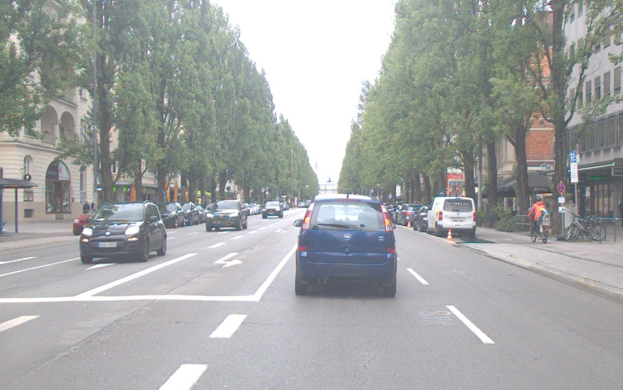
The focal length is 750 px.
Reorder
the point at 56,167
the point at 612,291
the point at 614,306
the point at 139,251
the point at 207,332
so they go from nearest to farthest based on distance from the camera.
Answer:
the point at 207,332 → the point at 614,306 → the point at 612,291 → the point at 139,251 → the point at 56,167

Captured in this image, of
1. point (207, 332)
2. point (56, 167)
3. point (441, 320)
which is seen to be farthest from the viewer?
point (56, 167)

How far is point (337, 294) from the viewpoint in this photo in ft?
38.4

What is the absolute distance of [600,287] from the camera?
13507mm

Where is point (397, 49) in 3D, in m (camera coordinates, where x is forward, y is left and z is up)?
(70.16, -8.13, 13.02)

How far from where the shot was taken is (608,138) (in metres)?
45.4

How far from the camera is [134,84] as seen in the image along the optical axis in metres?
53.0

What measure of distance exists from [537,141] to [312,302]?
58.5 metres

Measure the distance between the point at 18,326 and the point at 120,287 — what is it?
4054 mm

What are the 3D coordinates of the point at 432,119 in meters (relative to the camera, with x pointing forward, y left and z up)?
(58.75, -9.55, 5.67)

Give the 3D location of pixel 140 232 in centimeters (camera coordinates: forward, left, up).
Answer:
(1940, 437, -92)

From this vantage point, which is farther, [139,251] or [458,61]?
[458,61]

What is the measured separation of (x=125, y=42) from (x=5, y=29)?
20.9m

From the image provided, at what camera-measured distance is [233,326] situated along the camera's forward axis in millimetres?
9334

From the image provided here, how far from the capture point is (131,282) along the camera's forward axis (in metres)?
14.5

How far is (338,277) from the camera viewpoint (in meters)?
11.3

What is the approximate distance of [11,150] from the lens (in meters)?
53.5

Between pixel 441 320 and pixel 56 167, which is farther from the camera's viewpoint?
pixel 56 167

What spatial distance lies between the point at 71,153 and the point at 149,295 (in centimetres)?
4369

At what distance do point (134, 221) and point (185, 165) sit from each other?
2182 inches

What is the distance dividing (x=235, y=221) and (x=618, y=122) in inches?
925

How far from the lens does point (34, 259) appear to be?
21.9 m

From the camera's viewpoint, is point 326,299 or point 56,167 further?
point 56,167
